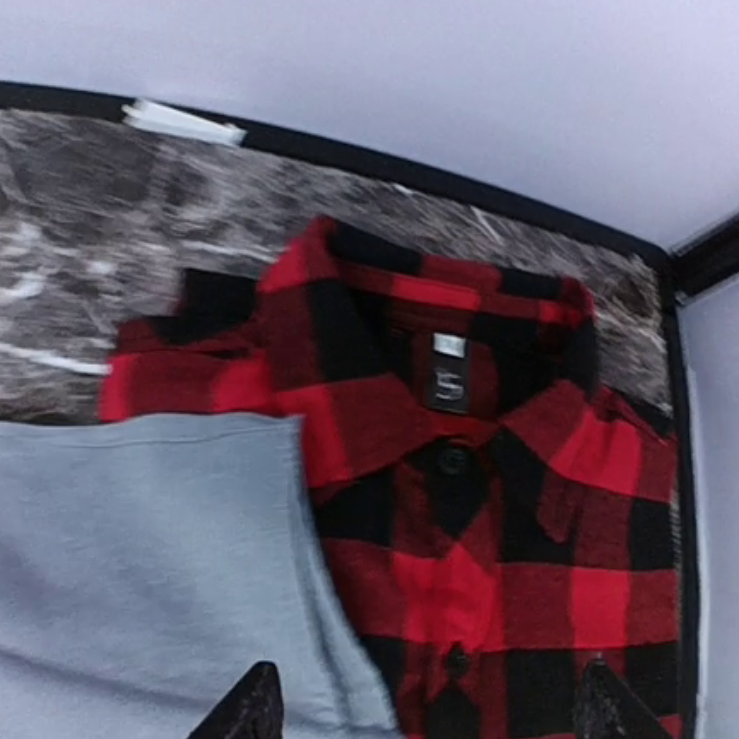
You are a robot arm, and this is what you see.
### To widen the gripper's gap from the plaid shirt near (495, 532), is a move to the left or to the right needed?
Left

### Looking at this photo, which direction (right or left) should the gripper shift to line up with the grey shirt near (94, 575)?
Left

